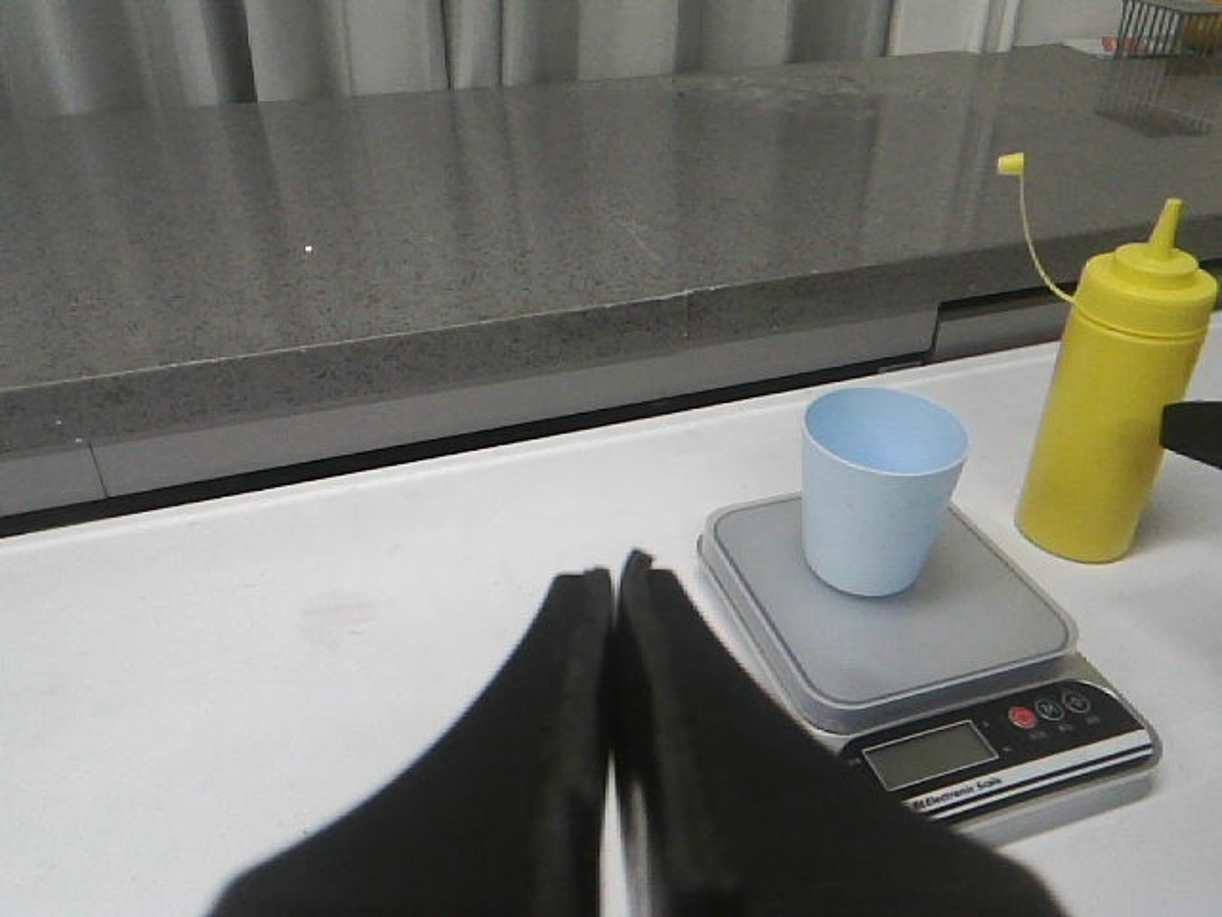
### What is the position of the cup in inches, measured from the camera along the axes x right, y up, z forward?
[5.3, -0.7, 18.4]

